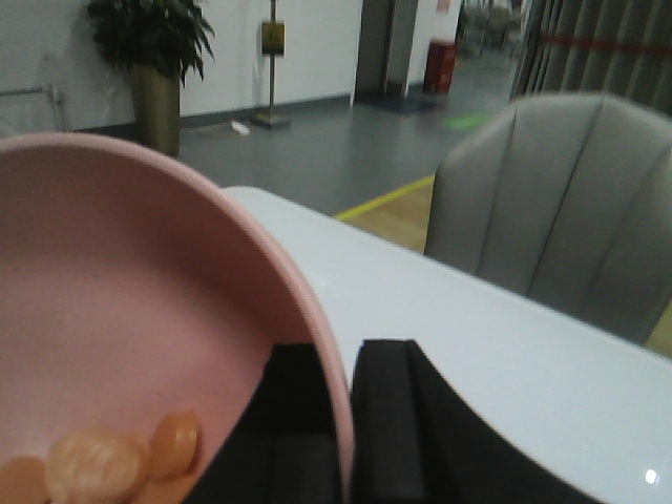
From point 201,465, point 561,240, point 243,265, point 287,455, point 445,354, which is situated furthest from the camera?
point 561,240

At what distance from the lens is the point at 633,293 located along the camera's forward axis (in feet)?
2.966

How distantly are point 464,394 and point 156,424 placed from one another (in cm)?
37.5

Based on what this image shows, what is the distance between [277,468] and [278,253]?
0.036m

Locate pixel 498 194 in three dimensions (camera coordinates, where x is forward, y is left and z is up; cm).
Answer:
(107.1, -34.1, 9.3)

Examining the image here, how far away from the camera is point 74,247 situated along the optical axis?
0.136 meters

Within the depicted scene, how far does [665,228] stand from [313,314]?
0.956m

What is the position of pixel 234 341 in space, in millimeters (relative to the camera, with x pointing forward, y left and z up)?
(142, 27, -28)

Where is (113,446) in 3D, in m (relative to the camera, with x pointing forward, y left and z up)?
(0.145, 0.061, -0.058)

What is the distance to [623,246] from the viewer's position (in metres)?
0.937

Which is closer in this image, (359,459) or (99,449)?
(359,459)

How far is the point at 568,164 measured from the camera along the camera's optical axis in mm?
1026

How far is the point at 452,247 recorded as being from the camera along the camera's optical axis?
1.094 metres

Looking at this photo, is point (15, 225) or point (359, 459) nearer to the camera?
point (359, 459)

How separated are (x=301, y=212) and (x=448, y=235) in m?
0.418

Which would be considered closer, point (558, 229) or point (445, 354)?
point (445, 354)

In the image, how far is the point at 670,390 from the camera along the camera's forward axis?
509 millimetres

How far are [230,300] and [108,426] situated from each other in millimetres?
56

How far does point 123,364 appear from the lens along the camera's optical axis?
15.1 cm

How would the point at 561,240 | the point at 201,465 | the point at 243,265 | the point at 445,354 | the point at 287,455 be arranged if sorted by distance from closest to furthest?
1. the point at 287,455
2. the point at 243,265
3. the point at 201,465
4. the point at 445,354
5. the point at 561,240

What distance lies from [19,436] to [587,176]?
105.0 cm

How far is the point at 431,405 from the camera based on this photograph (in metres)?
0.088

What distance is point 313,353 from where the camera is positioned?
0.099 metres
